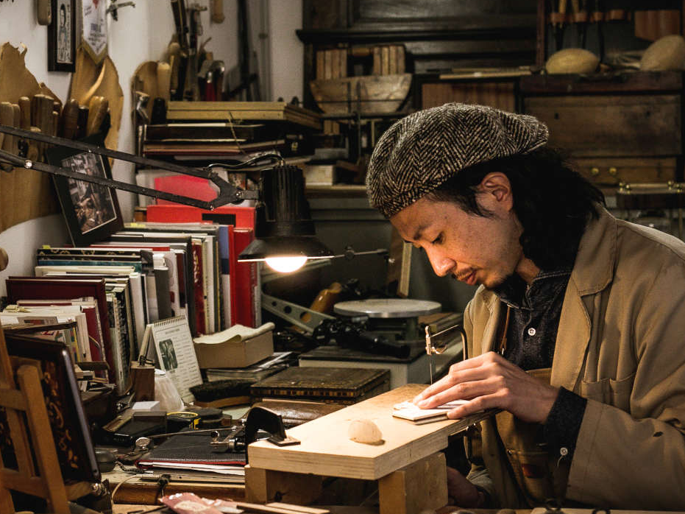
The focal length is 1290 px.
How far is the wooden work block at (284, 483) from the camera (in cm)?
257.6
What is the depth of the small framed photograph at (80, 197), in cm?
452.0
